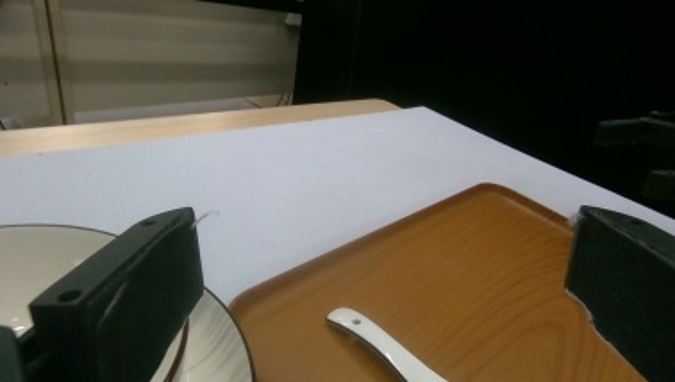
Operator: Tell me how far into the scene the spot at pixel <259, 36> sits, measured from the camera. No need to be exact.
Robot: 165 centimeters
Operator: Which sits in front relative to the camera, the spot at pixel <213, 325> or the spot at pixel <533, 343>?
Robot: the spot at pixel <213, 325>
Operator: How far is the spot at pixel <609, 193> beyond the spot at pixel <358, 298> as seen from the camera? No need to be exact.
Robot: 29 centimeters
